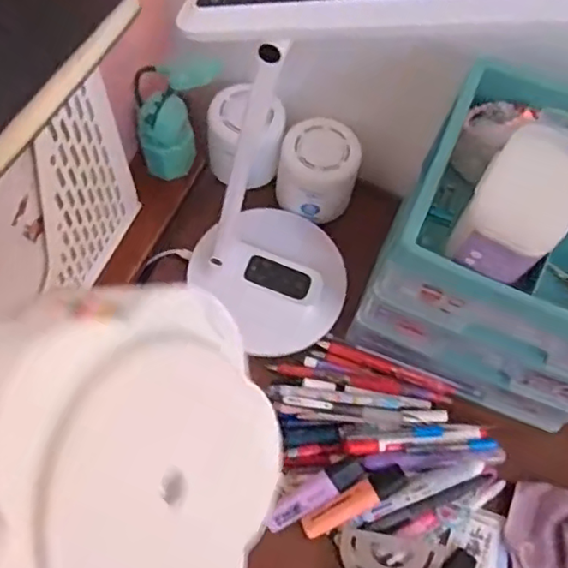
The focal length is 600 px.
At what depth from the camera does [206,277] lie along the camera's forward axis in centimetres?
62.6

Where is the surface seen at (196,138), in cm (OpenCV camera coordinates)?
(-10.2, -16.9, 69.0)

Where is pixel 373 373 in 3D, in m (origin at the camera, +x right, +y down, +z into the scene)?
(0.089, 0.089, 0.607)

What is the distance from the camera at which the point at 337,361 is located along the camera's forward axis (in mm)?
620

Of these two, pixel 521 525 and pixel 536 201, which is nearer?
pixel 536 201

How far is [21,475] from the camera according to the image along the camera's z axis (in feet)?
0.57

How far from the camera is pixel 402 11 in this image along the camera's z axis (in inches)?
11.51

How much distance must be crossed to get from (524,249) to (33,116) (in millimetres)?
321

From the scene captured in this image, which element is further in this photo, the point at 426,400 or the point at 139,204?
the point at 139,204

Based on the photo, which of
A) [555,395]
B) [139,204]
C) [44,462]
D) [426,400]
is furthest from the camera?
[139,204]

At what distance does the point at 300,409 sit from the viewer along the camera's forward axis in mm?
581

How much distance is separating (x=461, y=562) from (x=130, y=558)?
44.9 centimetres

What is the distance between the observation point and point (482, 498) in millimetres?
585

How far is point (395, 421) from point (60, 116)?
400mm

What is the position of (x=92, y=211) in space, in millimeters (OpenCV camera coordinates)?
(-185, -70, 570)

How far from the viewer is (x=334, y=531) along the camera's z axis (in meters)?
0.56

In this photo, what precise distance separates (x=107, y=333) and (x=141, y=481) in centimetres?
5.5

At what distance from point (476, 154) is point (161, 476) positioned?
0.36m

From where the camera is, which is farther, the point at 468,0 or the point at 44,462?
the point at 468,0

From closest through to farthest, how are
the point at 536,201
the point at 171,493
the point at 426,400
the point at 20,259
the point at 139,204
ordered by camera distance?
the point at 171,493
the point at 536,201
the point at 20,259
the point at 426,400
the point at 139,204

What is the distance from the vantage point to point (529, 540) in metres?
0.58

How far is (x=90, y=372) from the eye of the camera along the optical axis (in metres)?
0.19

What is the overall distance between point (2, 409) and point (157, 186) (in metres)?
0.54
